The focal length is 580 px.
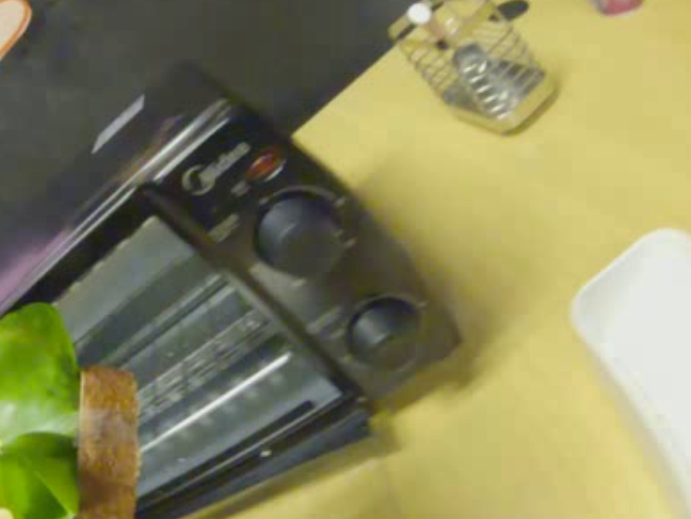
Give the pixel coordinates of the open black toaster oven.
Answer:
[189, 319]

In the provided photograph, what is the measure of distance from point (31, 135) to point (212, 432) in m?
0.55

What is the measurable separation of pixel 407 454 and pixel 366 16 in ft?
2.02

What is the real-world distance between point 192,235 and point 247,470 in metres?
0.17

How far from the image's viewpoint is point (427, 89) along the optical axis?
2.056 ft

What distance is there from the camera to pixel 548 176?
0.42 m

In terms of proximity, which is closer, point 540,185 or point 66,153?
point 540,185

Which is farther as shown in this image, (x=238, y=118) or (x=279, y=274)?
(x=279, y=274)

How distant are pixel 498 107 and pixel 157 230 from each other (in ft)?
1.09

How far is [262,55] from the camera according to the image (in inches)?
27.31

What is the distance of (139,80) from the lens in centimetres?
66.1

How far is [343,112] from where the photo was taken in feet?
2.35

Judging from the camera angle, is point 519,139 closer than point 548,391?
No

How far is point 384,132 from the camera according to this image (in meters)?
0.61

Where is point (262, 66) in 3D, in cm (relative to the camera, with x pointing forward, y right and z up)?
(70.0, -8.3, 27.5)

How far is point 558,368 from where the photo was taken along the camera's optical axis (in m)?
0.30

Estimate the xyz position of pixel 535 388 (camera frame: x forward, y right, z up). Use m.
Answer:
(0.298, 0.109, -0.071)

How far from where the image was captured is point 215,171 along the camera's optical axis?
0.23 m
